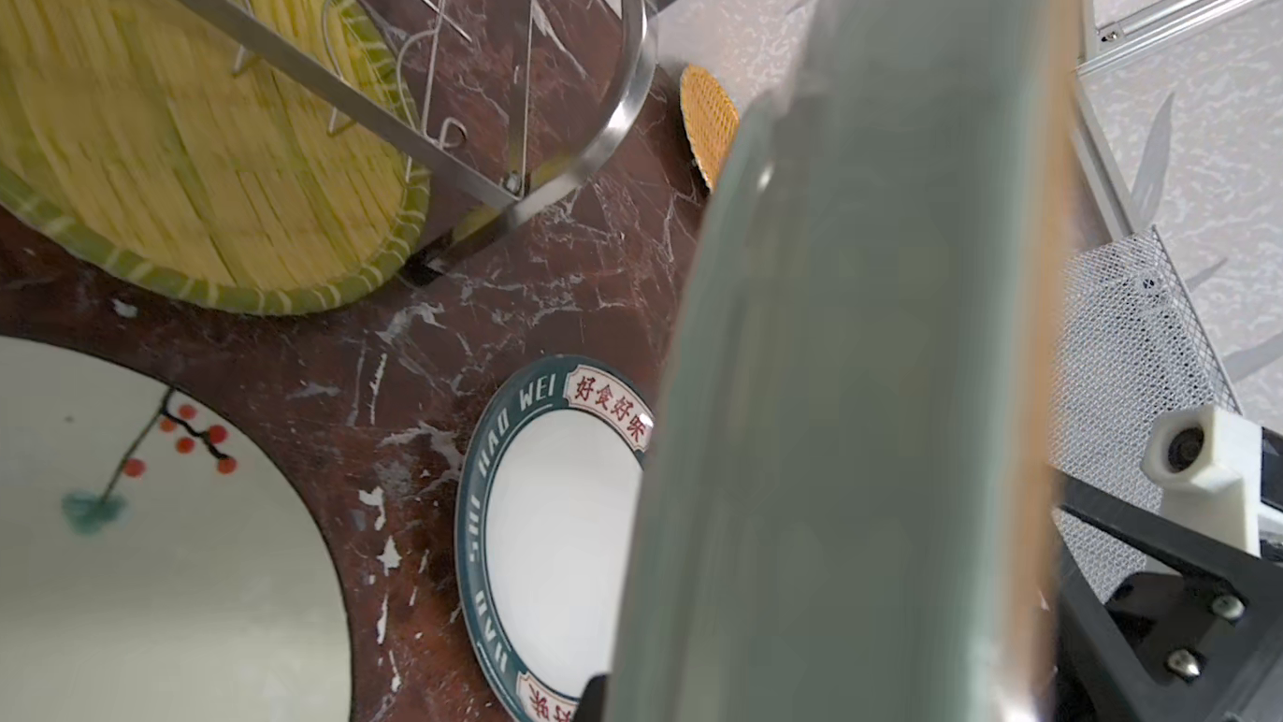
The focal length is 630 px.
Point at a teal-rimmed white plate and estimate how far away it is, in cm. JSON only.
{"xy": [555, 458], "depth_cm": 36.2}
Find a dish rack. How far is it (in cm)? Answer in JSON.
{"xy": [511, 189], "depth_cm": 27.7}
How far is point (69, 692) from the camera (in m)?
0.174
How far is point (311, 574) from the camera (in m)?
0.225
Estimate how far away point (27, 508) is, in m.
0.176
